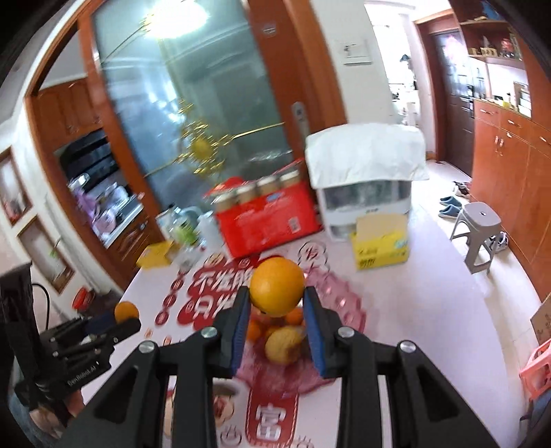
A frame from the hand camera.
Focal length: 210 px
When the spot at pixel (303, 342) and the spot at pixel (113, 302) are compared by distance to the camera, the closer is the spot at pixel (303, 342).
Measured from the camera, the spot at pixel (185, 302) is 568 mm away.
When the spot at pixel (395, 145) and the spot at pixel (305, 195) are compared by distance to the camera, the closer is the spot at pixel (395, 145).
